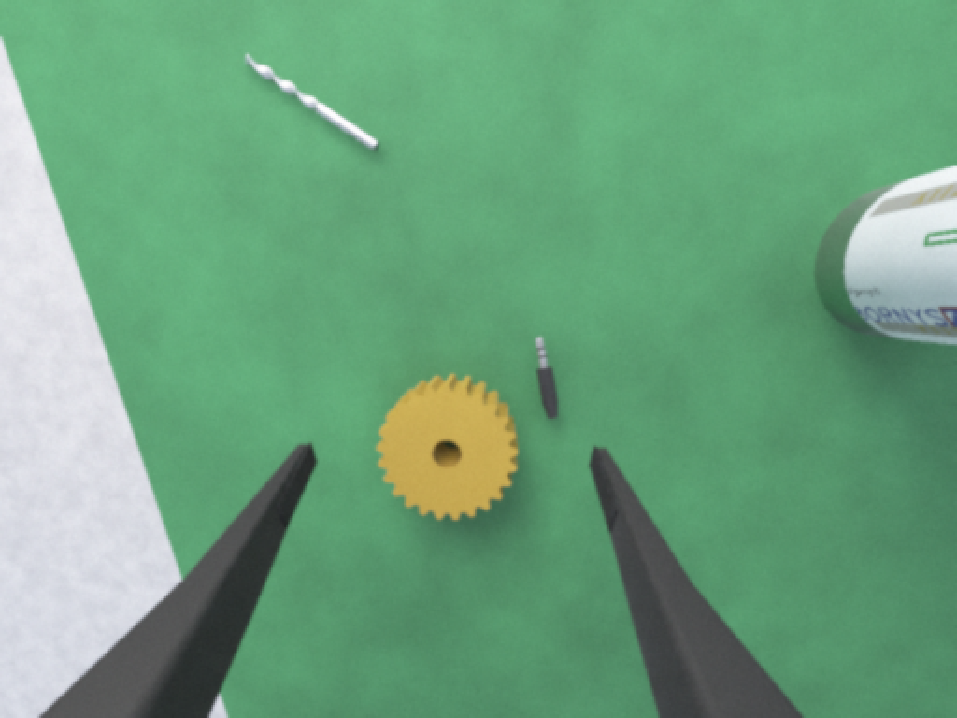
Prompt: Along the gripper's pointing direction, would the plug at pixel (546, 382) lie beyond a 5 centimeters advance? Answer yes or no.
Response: No.

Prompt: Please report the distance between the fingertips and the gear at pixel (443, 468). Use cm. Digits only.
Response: 2

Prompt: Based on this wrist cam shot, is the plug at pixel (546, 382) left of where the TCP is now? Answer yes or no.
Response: No.

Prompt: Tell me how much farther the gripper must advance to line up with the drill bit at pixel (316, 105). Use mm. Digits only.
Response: 86

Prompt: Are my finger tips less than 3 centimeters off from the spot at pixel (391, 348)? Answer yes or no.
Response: No.

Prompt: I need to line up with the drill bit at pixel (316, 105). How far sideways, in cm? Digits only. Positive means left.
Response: +6

